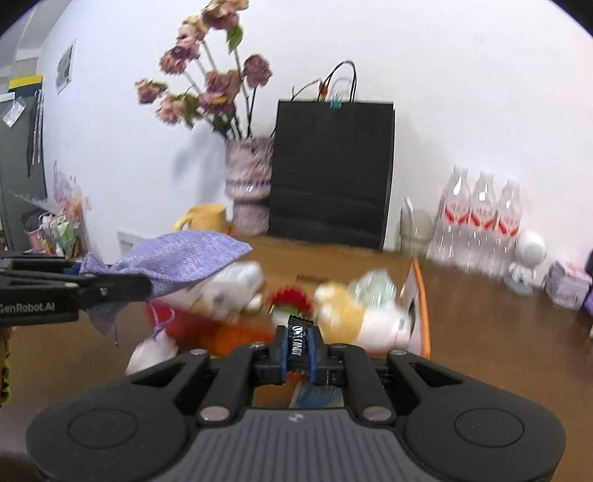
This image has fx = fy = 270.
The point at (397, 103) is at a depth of 50.6 cm.
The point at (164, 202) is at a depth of 95.9 cm.
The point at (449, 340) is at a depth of 34.4 cm.
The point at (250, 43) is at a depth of 57.0 cm.
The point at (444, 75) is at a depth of 42.5 cm.
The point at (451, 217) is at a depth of 50.4 cm.
